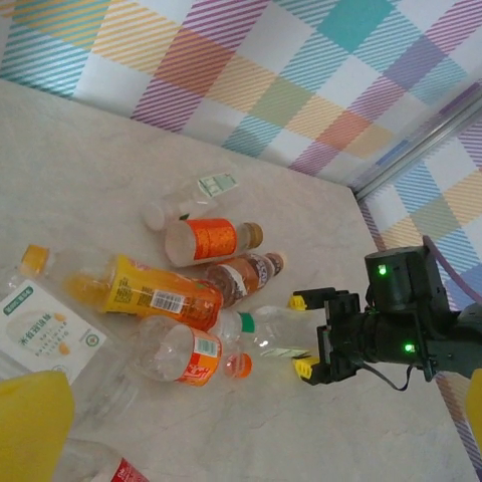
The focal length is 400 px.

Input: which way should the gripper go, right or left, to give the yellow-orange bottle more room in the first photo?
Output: Right.
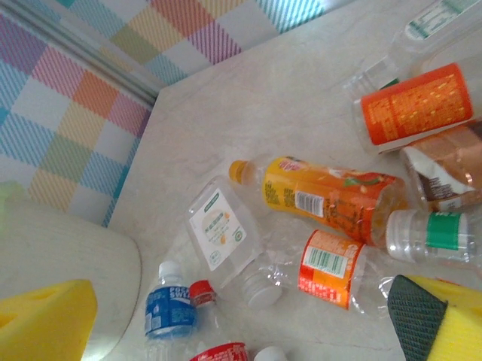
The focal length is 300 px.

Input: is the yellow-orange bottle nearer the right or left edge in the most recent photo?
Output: Right.
